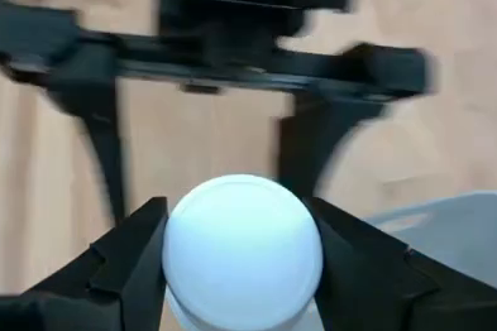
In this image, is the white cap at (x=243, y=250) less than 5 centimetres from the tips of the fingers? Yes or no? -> Yes.
